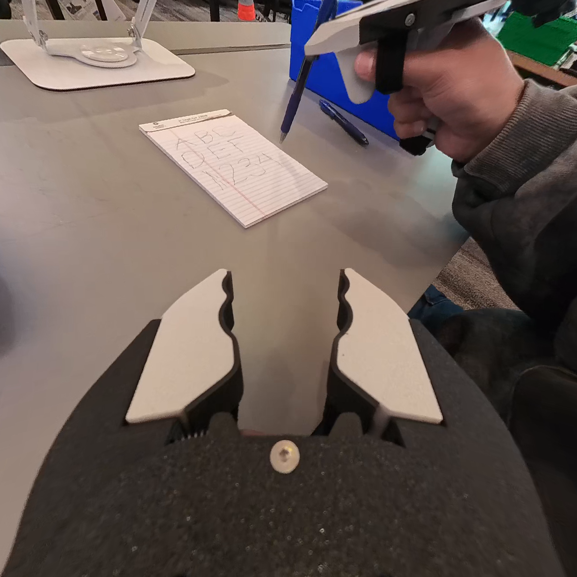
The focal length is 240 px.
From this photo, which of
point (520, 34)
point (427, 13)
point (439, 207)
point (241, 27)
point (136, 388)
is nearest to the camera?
point (136, 388)

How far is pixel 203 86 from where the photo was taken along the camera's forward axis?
393 millimetres

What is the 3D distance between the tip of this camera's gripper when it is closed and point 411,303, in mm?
140

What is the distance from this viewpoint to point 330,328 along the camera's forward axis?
194 millimetres

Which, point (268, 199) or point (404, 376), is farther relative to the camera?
point (268, 199)

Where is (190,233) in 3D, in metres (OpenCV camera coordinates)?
(-0.090, -0.051, 0.222)

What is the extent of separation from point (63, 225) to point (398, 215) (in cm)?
33.6

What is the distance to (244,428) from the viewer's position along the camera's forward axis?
0.147 meters

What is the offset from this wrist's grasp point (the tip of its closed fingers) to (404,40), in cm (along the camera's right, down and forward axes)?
(9.0, -18.0, 4.2)

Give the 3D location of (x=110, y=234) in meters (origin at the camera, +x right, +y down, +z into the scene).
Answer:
(-0.152, -0.046, 0.206)

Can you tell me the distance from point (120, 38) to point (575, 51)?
5.818 feet

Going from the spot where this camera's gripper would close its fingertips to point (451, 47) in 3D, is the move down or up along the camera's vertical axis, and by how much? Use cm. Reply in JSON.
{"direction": "up", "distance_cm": 17.7}

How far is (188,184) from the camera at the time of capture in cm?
25.7

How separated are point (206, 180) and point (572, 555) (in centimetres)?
37.9

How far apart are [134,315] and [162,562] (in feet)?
0.542

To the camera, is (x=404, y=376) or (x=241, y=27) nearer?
(x=404, y=376)

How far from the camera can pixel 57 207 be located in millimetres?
212

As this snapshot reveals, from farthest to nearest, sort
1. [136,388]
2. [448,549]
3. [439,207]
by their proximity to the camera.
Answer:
[439,207], [136,388], [448,549]

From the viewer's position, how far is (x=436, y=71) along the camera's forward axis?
0.622 feet

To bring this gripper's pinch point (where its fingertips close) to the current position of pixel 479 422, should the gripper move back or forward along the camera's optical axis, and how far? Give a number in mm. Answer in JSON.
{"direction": "back", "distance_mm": 85}

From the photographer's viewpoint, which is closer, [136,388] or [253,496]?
[253,496]

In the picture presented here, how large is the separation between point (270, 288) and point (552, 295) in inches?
10.69

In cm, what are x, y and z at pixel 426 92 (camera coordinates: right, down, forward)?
(11.7, -16.5, 20.4)

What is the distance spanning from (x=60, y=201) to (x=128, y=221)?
0.205ft

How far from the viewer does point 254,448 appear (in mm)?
50

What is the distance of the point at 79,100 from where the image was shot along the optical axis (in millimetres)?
308

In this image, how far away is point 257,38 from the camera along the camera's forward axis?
582mm
